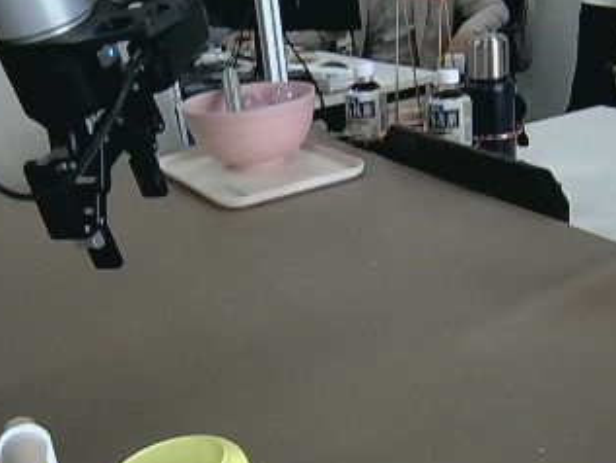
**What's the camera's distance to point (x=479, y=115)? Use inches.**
About 51 in from the camera.

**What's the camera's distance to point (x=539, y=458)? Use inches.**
About 23 in from the camera.

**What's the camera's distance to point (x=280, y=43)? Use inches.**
About 60 in from the camera.

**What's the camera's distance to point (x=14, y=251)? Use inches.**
About 43 in from the camera.

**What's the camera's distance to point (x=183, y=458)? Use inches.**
About 13 in from the camera.

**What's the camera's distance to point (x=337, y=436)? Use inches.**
About 25 in from the camera.

